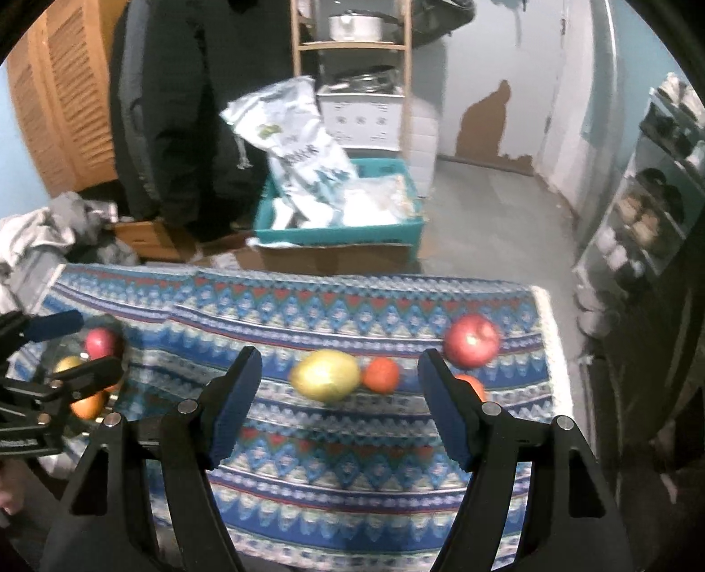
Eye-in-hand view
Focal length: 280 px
What's the depth to the yellow-green oval mango at [325, 375]?
11.5 inches
For this photo, is the small orange tangerine at [381, 374] or point [357, 324] closer to the camera?
the small orange tangerine at [381, 374]
If I'm looking through this camera, how far away is the blue patterned tablecloth at [351, 464]?
10.8 inches
10 inches — is point [275, 312] closer than that to the camera?
nope
Please report the distance between the lens and point [122, 274].
17.1 inches
Is distance camera to point [341, 243] smaller than 9.3 inches?
nope
